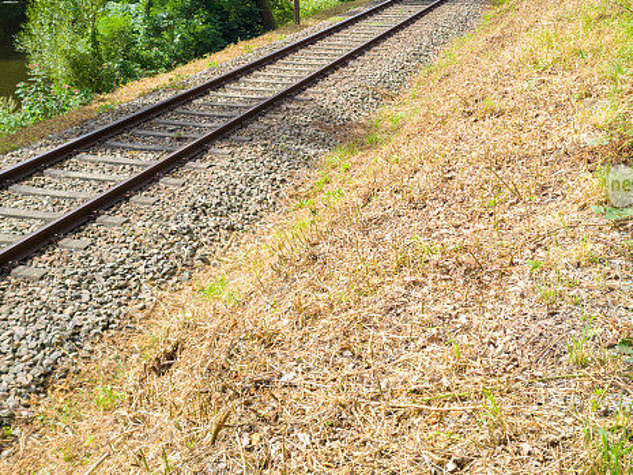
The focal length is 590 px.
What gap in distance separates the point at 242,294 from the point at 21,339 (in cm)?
181

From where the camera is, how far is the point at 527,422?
2936 mm

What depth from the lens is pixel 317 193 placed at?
7.39 meters

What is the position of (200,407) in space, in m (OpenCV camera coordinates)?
(-0.69, 1.02, 3.77)

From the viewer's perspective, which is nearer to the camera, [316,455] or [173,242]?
[316,455]

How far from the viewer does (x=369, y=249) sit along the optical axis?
5036mm

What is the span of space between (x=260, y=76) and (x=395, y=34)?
4.60m

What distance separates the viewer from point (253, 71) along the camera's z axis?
11967 millimetres

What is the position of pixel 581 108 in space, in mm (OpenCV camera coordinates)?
(2870, -1395, 6076)

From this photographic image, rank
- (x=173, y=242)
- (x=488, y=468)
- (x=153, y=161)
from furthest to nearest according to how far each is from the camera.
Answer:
1. (x=153, y=161)
2. (x=173, y=242)
3. (x=488, y=468)

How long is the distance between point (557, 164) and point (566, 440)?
3147 millimetres

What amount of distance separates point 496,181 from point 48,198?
5169 mm

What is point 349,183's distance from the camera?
7186mm

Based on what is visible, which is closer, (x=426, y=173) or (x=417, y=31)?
(x=426, y=173)

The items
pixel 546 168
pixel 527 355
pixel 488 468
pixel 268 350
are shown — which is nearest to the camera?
pixel 488 468

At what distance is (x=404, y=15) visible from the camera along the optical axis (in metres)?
16.4

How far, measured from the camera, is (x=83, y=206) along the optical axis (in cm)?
677

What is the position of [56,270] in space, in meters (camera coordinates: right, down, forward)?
(-2.47, 0.29, 5.93)

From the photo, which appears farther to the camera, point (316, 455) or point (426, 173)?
point (426, 173)

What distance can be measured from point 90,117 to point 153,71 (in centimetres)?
635

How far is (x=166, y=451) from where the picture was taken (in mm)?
3603

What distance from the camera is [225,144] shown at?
851cm

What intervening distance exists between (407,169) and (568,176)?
6.25 ft
